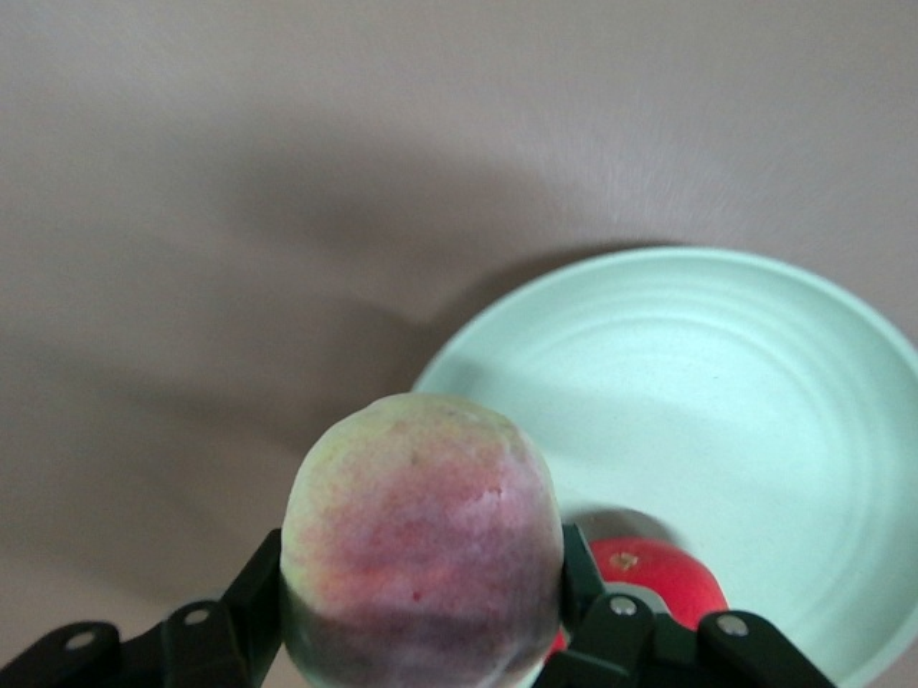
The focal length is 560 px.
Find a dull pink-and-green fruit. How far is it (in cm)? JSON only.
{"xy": [422, 551], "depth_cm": 11.3}
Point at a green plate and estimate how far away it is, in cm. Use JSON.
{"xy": [719, 402], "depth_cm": 22.6}
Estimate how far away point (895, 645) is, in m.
0.220
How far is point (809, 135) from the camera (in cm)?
20.1
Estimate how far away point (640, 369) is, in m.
0.226
